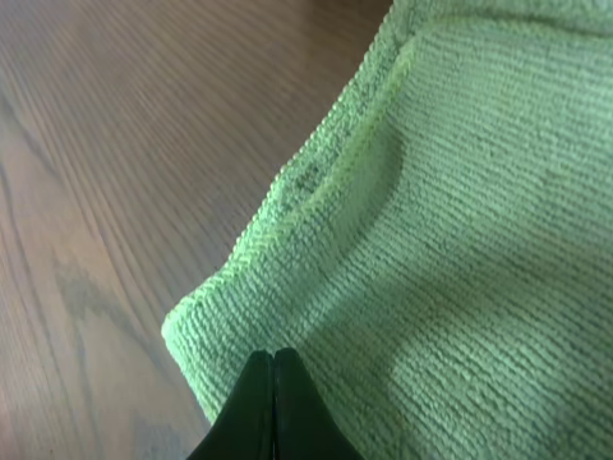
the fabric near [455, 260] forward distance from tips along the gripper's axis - 13 millimeters
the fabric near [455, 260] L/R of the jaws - Right
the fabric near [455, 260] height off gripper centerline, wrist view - Up by 24 millimeters
